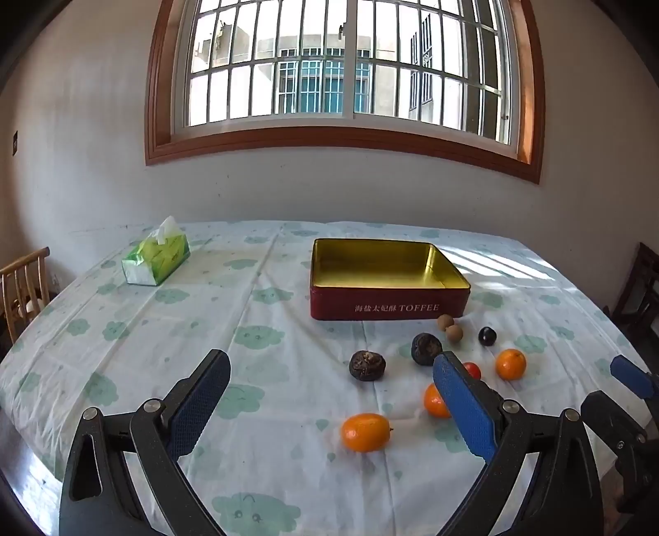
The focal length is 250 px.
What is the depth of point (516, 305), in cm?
38.2
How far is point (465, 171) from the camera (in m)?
0.742
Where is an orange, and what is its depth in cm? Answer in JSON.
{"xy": [365, 432], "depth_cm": 17.6}
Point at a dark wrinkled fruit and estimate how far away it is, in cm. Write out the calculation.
Position in the image: (367, 365)
Edge pixels: (363, 381), (370, 351)
Size in the image = √((370 − 363)² + (381 − 351)²) = 31 px
Physical size ≈ 3.4 cm
Distance from the camera = focal length × physical size / size in the image = 250 × 3.4 / 31 = 27.4 cm
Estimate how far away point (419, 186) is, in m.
0.776
